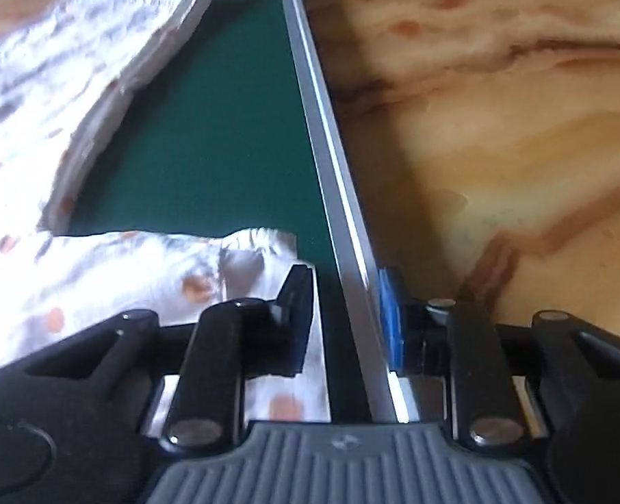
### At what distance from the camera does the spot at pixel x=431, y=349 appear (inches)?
About 3.9 in.

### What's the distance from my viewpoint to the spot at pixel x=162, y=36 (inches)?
I'd say 15.0 in.

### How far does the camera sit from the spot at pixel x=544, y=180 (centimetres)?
Roughly 25.6 cm from the viewpoint.

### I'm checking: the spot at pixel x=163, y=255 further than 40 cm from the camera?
nope

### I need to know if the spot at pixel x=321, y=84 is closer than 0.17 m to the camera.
nope

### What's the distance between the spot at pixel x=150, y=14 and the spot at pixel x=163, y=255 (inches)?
It comes to 13.2 in.

